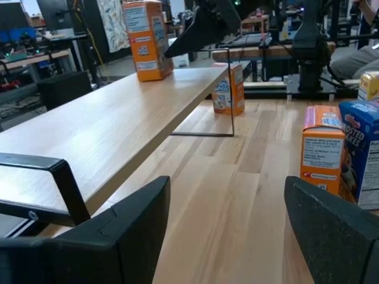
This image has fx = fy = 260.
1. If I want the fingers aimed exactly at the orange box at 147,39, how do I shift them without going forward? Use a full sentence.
Pointing the fingers straight at the orange box at 147,39 calls for a shift of 10.7 centimeters left and 7.3 centimeters up.
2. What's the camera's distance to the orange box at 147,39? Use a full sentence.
The camera sees the orange box at 147,39 at a depth of 40.4 centimeters.
